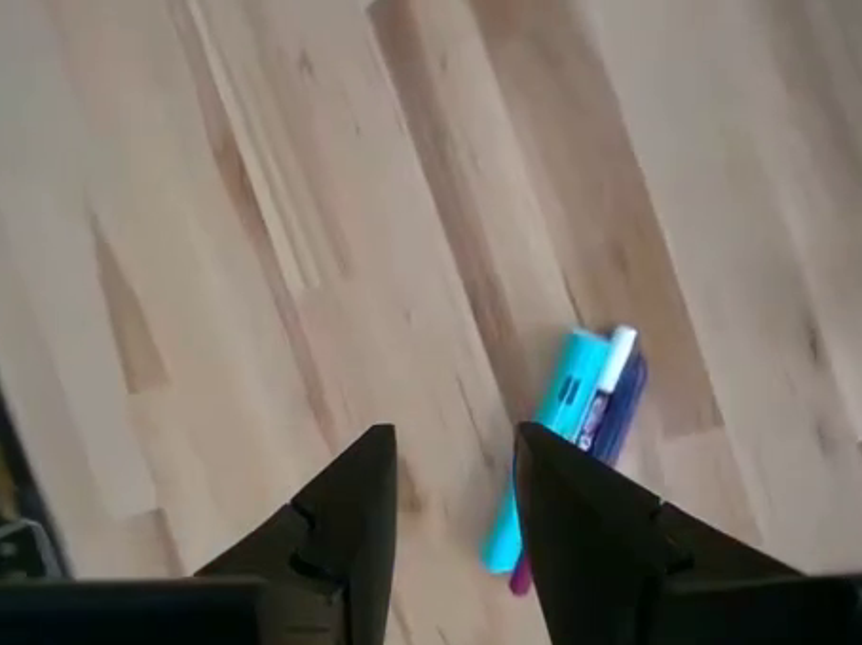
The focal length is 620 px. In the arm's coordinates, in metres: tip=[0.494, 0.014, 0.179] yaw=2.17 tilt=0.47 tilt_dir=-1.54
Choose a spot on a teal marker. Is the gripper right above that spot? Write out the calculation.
Teal marker: at (587, 350)
Going straight down, the gripper lands at: (582, 347)
Gap right in the picture: about 0.002 m
Gap up in the picture: about 0.000 m
Picture right, in the arm's axes = (cos(yaw), sin(yaw)) = (cos(2.17), sin(2.17)) = (-0.564, 0.826)
Picture up, in the arm's axes = (-sin(yaw), cos(yaw)) = (-0.826, -0.564)
Move = gap right * picture right + gap up * picture up = 0.002 * (-0.564, 0.826) + 0.000 * (-0.826, -0.564) = (-0.001, 0.002) m
Target = tip + move = (0.494, 0.014) + (-0.001, 0.002) = (0.493, 0.016) m
Length of the move = sqrt((-0.001)^2 + 0.002^2) = 0.002 m
Lined up (within 0.02 m)? 0.002 < 0.02, so yes
